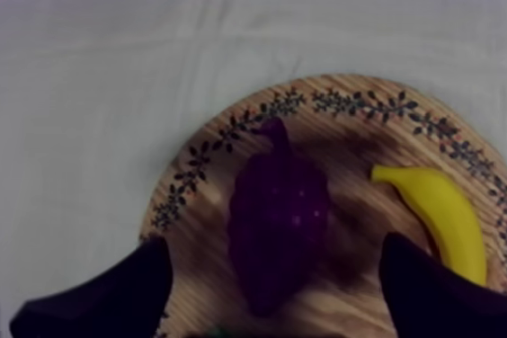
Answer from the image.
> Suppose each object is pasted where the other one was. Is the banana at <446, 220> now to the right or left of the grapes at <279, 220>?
left
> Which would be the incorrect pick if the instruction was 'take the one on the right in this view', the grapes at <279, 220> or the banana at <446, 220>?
the grapes
